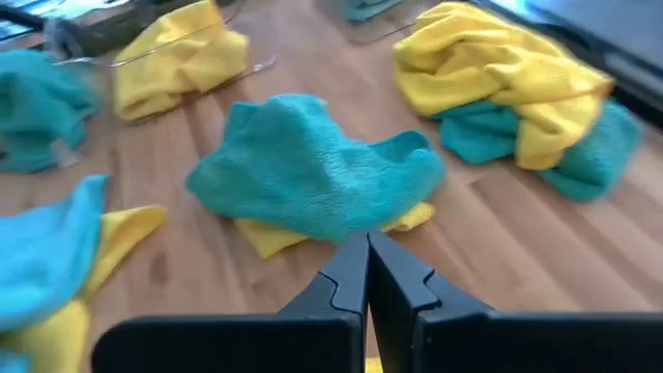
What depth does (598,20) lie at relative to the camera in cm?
173.0

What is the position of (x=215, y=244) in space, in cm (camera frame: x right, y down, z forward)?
(-11.6, 5.4, 31.9)

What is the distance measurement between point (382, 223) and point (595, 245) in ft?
0.561

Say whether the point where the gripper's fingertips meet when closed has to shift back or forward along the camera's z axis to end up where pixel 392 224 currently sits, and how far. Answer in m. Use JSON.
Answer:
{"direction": "forward", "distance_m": 0.165}

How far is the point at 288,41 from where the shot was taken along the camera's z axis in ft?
1.619

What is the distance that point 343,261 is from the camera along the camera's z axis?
0.081m

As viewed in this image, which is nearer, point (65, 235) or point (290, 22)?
point (65, 235)

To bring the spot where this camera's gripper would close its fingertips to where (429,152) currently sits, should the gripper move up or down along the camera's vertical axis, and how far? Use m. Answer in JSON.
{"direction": "up", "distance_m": 0.048}

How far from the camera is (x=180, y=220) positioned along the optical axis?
13.40 inches

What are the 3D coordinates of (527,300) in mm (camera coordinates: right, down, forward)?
(143, 86, 251)

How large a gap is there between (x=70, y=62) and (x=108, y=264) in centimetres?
33.8

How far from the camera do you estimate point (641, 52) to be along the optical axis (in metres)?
1.551

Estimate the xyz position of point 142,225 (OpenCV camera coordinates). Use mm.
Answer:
(-192, 38, 328)

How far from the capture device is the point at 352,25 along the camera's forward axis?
0.491 meters

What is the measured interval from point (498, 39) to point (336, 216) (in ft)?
0.843

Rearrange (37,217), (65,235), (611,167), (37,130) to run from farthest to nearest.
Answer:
(37,130)
(37,217)
(65,235)
(611,167)

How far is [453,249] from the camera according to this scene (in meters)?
0.282

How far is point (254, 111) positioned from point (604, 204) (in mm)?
329

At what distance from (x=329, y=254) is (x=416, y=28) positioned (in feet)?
0.936

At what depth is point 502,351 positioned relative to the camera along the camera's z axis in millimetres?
35

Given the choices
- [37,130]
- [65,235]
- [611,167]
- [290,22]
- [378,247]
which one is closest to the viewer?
[378,247]

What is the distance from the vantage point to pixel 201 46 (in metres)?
0.441

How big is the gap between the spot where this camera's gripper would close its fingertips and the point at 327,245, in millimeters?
196

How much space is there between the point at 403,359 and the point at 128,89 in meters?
0.489

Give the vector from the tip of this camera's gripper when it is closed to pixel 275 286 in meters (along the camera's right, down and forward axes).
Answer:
(-0.064, 0.066, 0.177)

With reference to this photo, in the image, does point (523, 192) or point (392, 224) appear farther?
point (523, 192)

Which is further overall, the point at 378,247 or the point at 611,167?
the point at 611,167
